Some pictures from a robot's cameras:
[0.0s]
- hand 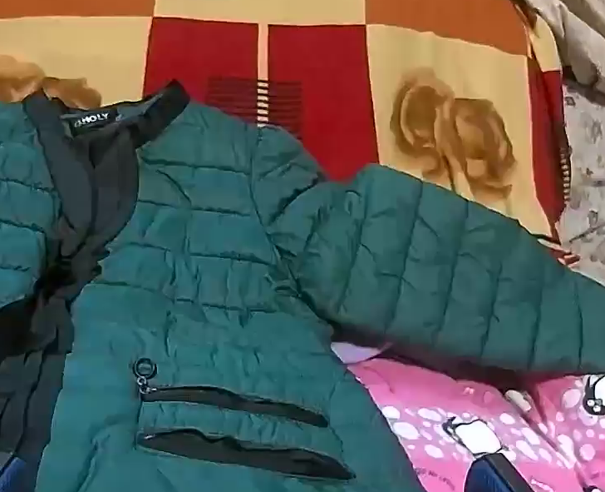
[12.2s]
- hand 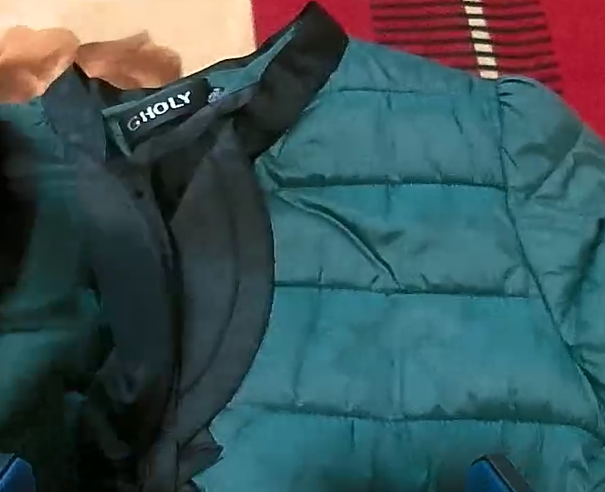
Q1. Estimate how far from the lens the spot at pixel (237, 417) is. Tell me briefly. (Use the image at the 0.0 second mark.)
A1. 0.271 m.

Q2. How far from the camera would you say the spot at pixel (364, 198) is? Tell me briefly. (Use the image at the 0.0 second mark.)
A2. Looks like 0.476 m.

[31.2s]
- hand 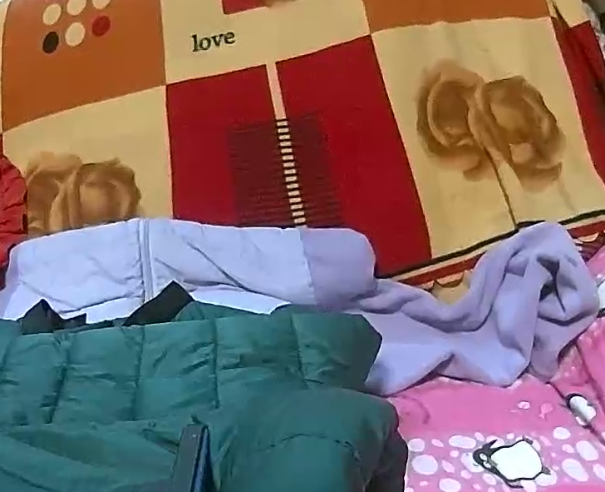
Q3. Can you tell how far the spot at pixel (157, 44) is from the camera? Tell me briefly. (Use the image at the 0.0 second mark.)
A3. It's 0.558 m away.

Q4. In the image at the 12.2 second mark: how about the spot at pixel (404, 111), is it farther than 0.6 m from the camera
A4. nope

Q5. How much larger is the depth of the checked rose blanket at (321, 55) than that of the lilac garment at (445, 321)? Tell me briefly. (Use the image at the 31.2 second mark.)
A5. Something like 0.093 m.

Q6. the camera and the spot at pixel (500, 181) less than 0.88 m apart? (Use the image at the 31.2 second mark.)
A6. yep

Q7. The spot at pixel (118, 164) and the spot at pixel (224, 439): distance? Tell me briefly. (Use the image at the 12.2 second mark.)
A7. Close to 0.138 m.

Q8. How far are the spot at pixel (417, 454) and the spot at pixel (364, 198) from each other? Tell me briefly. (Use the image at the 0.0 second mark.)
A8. roughly 0.241 m

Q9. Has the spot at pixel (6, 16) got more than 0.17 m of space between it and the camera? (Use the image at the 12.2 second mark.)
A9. yep

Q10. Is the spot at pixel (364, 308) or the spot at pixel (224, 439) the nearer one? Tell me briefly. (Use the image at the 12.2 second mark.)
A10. The spot at pixel (224, 439) is nearer.

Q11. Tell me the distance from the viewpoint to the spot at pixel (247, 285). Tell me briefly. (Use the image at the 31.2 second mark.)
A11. 0.512 m or so.

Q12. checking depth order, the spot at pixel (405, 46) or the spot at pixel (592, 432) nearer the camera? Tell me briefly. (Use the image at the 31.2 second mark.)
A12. the spot at pixel (592, 432)

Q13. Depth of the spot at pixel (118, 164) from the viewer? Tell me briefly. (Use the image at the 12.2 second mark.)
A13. It's 0.231 m away.

